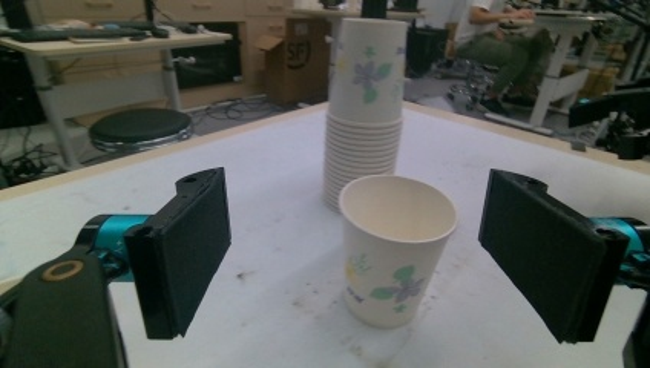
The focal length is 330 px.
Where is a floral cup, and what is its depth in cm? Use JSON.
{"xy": [397, 256], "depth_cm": 17.8}
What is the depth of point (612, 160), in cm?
51.1
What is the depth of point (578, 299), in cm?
6.7
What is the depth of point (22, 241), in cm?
27.8
